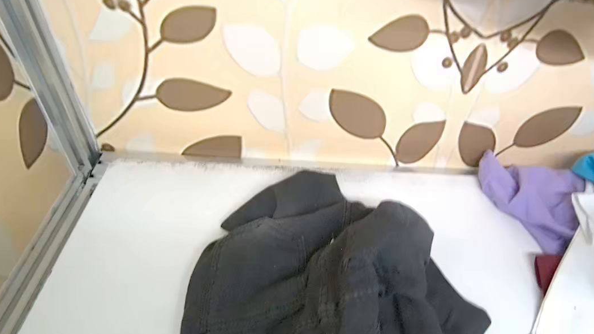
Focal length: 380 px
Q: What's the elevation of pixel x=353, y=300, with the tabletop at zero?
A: It's 4.2 inches up.
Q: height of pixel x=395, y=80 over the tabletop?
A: It's 5.6 inches up.
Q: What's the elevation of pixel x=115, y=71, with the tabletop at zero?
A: Its height is 5.0 inches.
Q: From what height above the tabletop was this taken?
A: The camera is at 16.4 inches.
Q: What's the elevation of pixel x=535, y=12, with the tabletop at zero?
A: It's 10.0 inches up.
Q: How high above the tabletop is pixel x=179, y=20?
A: It's 7.9 inches up.
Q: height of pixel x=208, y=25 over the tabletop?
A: Its height is 7.9 inches.
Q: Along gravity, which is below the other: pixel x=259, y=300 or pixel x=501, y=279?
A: It's pixel x=501, y=279.
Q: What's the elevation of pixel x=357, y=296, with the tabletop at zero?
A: It's 4.3 inches up.
